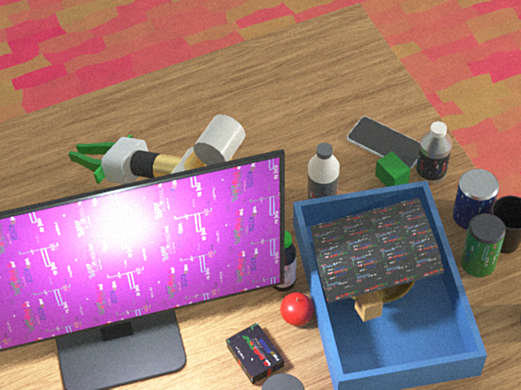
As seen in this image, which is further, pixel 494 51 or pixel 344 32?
pixel 494 51

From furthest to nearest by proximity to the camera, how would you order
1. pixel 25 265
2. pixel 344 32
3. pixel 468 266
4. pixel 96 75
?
pixel 96 75, pixel 344 32, pixel 468 266, pixel 25 265

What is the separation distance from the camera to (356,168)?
2.234 m

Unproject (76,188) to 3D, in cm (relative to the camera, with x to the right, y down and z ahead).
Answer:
(-36.5, -1.2, 221.5)

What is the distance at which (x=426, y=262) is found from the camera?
1.893 metres

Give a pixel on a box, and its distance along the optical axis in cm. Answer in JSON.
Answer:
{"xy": [255, 353], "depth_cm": 196.4}

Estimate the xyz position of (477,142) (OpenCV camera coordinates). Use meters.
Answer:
(0.613, -0.148, 3.149)

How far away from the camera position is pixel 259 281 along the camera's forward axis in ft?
6.423

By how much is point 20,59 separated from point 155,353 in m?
1.636

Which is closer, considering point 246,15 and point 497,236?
point 497,236

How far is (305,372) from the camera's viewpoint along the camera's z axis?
1.969m

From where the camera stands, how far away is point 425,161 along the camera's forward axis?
2156mm

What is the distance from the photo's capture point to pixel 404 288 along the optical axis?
80.28 inches

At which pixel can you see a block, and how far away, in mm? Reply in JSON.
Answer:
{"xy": [369, 305], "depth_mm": 1942}

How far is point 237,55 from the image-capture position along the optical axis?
2.420 metres

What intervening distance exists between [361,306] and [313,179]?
0.273 m

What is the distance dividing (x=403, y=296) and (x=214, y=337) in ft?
1.167

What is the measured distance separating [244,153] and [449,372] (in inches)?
24.69

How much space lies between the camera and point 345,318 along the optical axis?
2029mm
